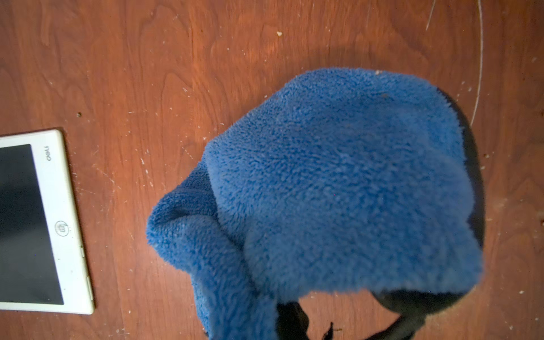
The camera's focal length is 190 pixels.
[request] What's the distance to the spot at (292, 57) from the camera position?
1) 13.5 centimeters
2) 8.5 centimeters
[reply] 1) 13.5 centimeters
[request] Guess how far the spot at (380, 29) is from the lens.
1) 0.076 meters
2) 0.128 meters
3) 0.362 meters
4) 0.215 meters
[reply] 2) 0.128 meters
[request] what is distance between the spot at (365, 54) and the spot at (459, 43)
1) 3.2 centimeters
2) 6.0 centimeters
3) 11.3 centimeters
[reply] 2) 6.0 centimeters
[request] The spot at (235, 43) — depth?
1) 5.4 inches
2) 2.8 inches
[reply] 1) 5.4 inches
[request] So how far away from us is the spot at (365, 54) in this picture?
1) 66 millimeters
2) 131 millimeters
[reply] 2) 131 millimeters
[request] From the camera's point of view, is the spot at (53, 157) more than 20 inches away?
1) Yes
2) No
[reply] 2) No
